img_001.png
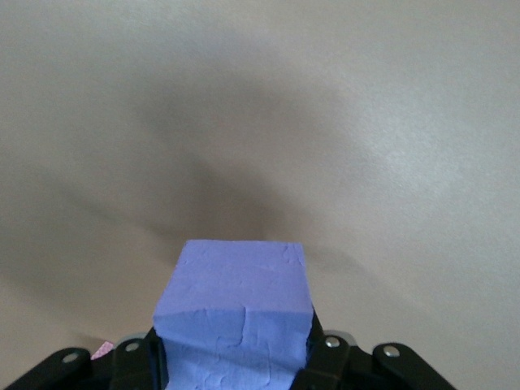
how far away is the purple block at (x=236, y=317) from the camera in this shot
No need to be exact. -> Roughly 5 in.
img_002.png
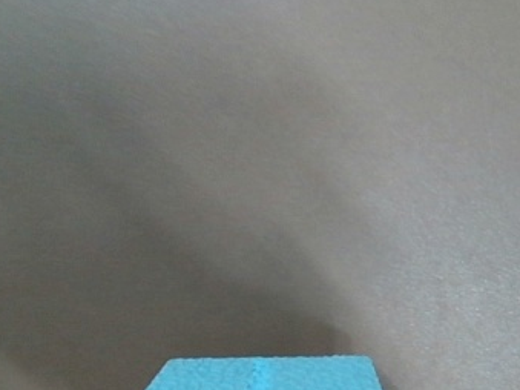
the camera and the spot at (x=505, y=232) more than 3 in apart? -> Yep.
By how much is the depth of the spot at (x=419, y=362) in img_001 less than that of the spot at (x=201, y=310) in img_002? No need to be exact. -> 4 in.
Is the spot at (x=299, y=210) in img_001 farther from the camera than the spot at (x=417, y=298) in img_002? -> Yep.
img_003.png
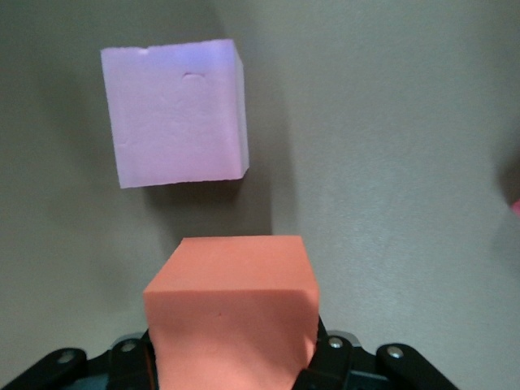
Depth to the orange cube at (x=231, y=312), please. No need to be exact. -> Roughly 4 in.
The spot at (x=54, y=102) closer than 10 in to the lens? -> Yep.
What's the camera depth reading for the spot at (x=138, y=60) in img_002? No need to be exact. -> Roughly 8 in.
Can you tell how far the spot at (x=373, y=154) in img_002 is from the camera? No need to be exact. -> Roughly 7 in.
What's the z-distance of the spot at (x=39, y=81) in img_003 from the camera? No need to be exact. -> Roughly 8 in.
